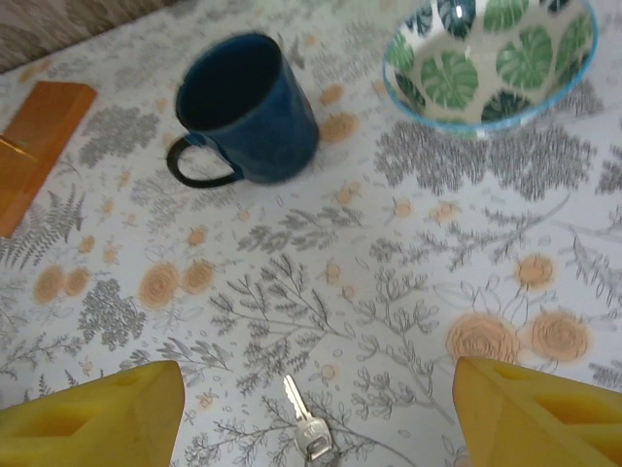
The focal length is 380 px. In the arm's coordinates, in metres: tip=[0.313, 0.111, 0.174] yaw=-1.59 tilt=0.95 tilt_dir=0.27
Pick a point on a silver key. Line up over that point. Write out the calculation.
Silver key: at (307, 425)
Where the gripper would land: (415, 400)
Error right in the image ≈ -0.069 m
Error up in the image ≈ -0.013 m
Image right, in the arm's axes = (cos(yaw), sin(yaw)) = (cos(-1.59), sin(-1.59)) = (-0.019, -1.000)
Image up, in the arm's axes = (-sin(yaw), cos(yaw)) = (1.000, -0.019)
Move = error right * image right + error up * image up = -0.069 * (-0.019, -1.000) + (-0.013) * (1.000, -0.019) = (-0.012, 0.069) m
Target = tip + move = (0.313, 0.111) + (-0.012, 0.069) = (0.301, 0.180) m
Length of the move = sqrt((-0.012)^2 + 0.069^2) = 0.070 m
Already lined up (within 0.02 m)? 0.070 >= 0.02, so no
